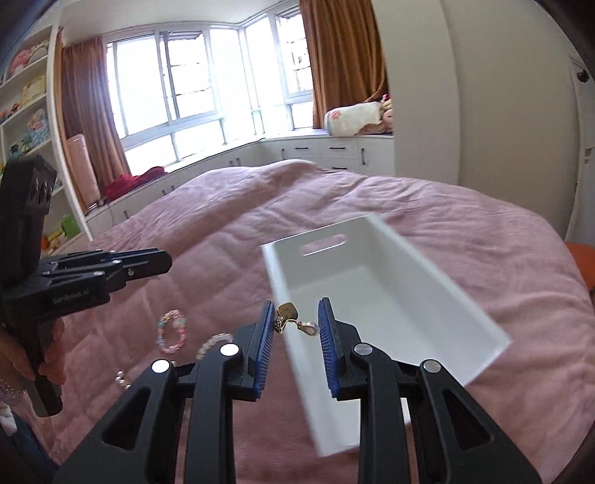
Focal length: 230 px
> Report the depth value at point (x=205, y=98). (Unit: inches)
82.5 in
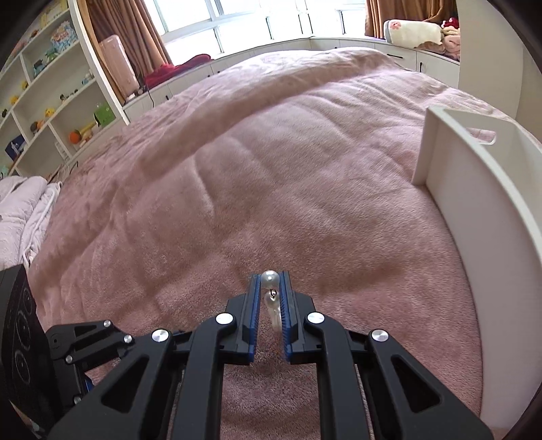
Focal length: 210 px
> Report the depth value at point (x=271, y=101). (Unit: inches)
13.7 in
